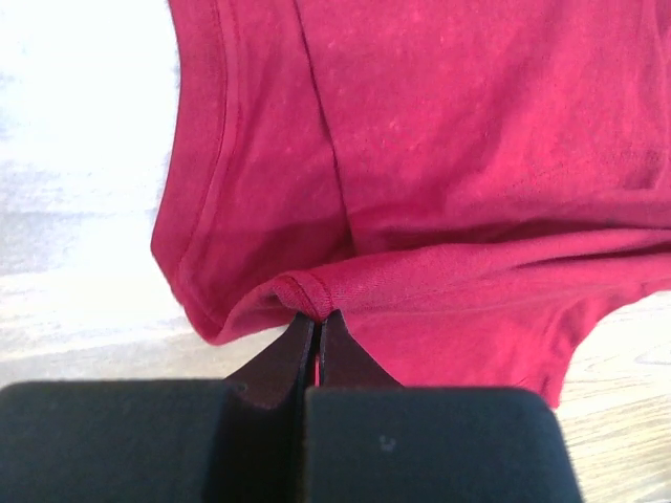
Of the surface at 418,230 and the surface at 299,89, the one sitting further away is the surface at 418,230.
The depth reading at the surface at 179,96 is 16.9 cm.
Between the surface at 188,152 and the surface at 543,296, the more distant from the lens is the surface at 543,296.
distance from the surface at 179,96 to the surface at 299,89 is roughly 5.1 cm
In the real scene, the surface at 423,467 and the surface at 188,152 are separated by 17.5 cm, point to point.
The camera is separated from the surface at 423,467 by 2.9 cm.
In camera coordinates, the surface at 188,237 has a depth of 18.8 cm.
